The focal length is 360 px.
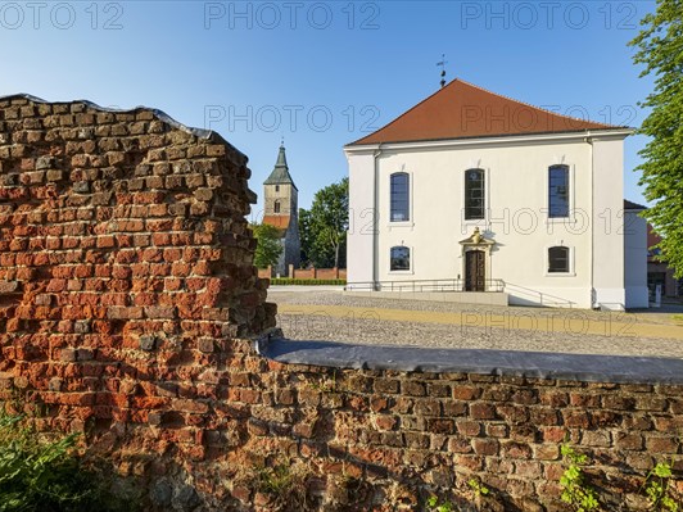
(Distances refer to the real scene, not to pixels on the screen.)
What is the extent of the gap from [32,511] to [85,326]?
957 mm

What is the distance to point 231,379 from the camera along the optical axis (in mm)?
2103

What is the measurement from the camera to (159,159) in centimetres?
216

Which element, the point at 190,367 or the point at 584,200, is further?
the point at 584,200

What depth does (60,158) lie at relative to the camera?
2.24m

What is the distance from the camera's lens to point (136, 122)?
2.17 metres

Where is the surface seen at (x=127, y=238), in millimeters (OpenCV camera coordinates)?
(-1315, -111, 2176)

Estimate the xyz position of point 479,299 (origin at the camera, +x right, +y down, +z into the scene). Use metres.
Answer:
(6.55, 2.08, 17.43)

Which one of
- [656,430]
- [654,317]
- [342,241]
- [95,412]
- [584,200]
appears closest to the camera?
[656,430]

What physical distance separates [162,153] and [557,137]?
20.7 m

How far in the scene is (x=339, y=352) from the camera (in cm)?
217

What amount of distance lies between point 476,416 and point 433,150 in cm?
1935

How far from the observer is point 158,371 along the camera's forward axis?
7.03ft

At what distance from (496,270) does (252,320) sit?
60.4ft

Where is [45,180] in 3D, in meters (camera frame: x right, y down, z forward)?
(-1.89, -0.48, 2.24)

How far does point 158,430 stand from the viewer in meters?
2.12

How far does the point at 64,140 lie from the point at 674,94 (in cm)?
1852

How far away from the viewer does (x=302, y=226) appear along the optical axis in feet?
197

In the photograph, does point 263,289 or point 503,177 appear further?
point 503,177

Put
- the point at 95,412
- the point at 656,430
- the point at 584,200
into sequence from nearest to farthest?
the point at 656,430 < the point at 95,412 < the point at 584,200

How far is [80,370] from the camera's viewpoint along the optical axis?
2182 millimetres

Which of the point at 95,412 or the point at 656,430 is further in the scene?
the point at 95,412

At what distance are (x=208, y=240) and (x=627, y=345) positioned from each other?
927 centimetres
